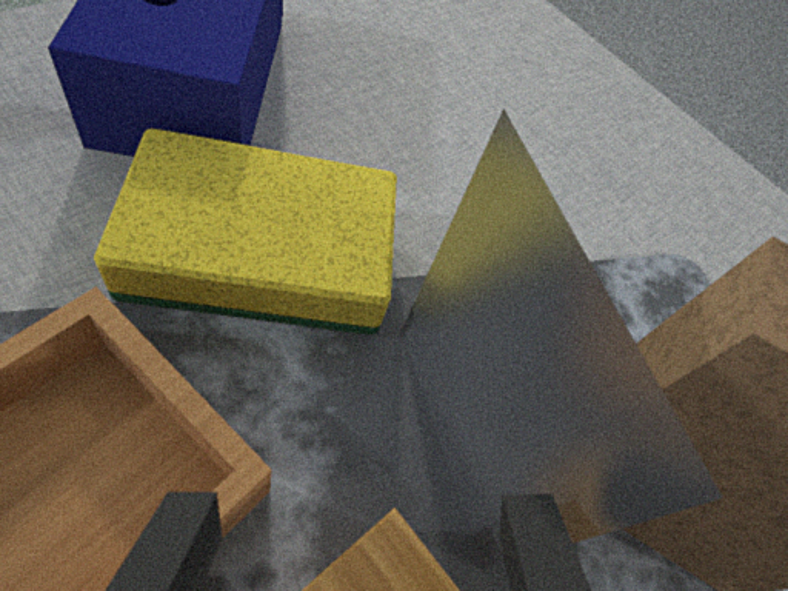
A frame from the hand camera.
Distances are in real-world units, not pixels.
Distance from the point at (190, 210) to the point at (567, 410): 15.5 cm
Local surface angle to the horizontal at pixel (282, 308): 88°
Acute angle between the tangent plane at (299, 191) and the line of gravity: 90°
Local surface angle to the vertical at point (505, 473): 0°
